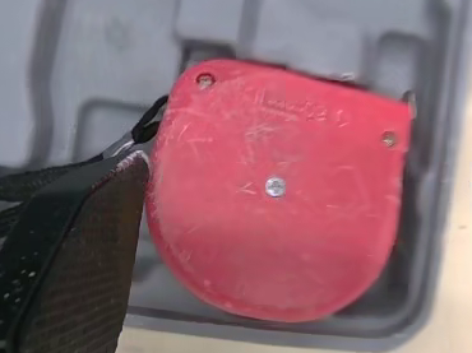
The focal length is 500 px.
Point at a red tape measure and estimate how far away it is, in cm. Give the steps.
Location: (280, 207)
Endpoints: (253, 318), (294, 72)
Size in the image = sqrt((294 - 253)^2 + (318 - 72)^2) = 249 px
True size: about 5.5 cm
Depth = focal length * true size / size in the image = 500 * 5.5 / 249 = 11.0 cm
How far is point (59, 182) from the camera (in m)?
0.075
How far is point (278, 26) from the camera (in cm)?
12.2
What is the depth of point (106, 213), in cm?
7.7
